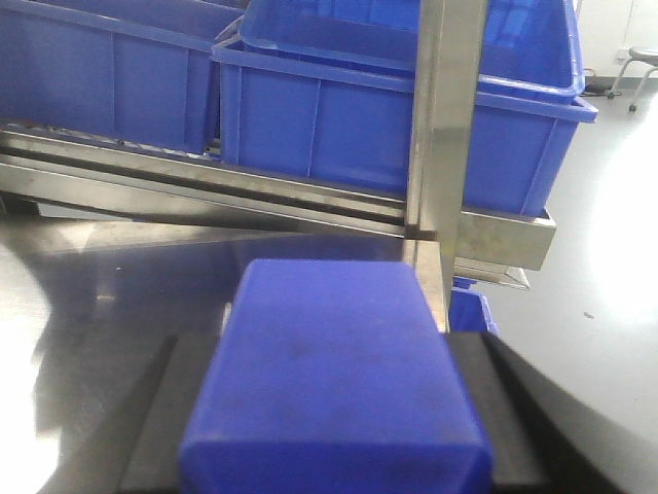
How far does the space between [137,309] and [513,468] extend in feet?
1.492

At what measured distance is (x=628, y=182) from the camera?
2595 millimetres

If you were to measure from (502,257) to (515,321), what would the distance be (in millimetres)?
1059

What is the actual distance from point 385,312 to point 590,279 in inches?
76.75

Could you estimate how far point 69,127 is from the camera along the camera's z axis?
724 mm

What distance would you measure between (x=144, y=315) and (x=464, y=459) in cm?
44.8

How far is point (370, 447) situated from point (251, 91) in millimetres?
600

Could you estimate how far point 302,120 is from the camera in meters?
0.636

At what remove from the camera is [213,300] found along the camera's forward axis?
49.6 centimetres

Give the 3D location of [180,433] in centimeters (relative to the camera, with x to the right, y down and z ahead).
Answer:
(-2.4, 3.2, 8.1)

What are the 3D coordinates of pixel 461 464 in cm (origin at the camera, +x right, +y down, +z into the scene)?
(1.8, 3.1, 6.8)

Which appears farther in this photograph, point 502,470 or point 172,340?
point 172,340

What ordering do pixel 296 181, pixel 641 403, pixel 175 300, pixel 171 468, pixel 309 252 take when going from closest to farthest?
pixel 171 468 < pixel 175 300 < pixel 309 252 < pixel 296 181 < pixel 641 403

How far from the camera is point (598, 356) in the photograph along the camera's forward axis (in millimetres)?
1465

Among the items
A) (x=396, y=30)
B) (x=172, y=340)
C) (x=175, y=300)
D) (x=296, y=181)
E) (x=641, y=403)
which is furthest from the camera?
(x=641, y=403)

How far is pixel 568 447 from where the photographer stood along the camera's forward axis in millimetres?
72

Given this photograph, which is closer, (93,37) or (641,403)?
(93,37)

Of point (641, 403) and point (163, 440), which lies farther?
point (641, 403)

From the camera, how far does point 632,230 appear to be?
214.5 centimetres

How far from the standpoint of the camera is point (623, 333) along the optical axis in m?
1.551

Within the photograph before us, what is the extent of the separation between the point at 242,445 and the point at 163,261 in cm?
51.6

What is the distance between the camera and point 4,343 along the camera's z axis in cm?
43.2

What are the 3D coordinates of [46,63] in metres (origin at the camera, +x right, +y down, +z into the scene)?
(-0.378, -0.223, 0.684)
